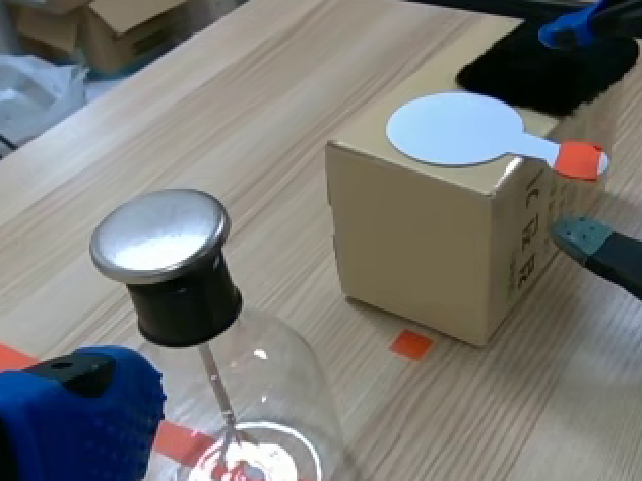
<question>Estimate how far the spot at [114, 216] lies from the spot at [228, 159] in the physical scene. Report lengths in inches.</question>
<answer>12.9</answer>
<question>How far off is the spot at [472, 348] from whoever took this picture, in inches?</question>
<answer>17.3</answer>
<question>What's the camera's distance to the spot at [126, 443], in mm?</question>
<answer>106</answer>
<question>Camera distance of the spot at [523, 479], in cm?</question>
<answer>36.4</answer>
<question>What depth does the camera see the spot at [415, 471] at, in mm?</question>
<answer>378</answer>
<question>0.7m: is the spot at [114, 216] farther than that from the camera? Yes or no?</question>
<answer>No</answer>
